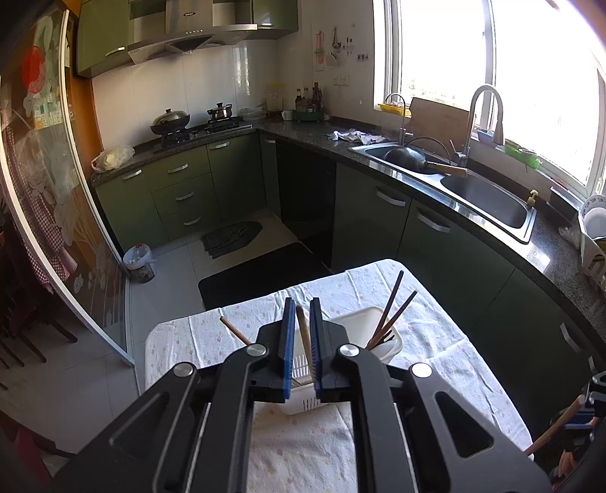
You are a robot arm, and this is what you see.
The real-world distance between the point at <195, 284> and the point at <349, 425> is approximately 141.1 centimeters.
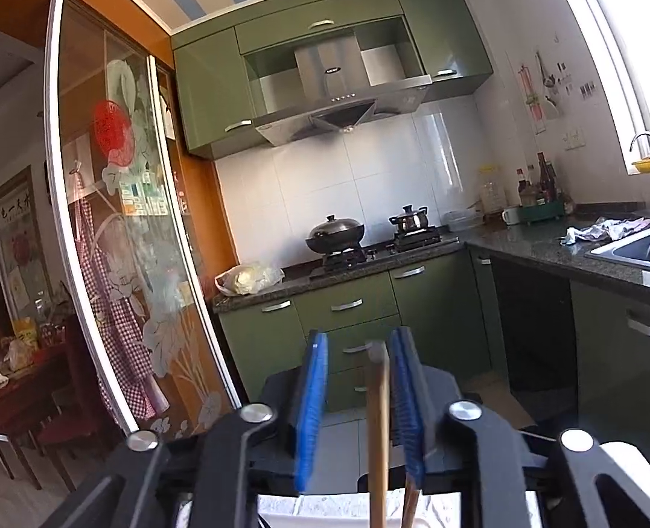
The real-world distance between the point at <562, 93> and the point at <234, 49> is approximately 173.4 centimeters.
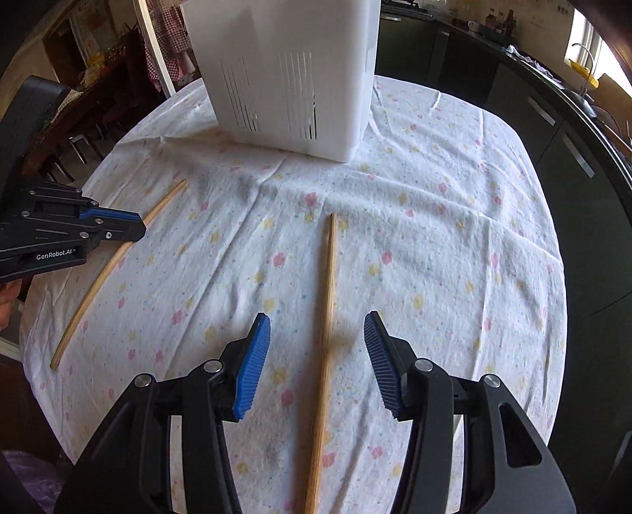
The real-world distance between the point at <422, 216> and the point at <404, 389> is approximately 13.1 centimeters.
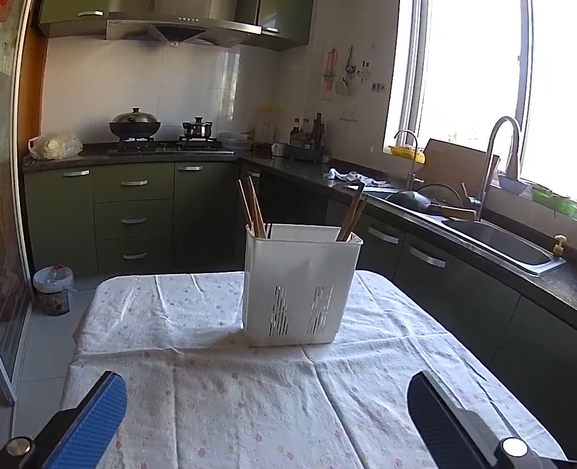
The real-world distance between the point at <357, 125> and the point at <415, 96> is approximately 40.4 centimeters.
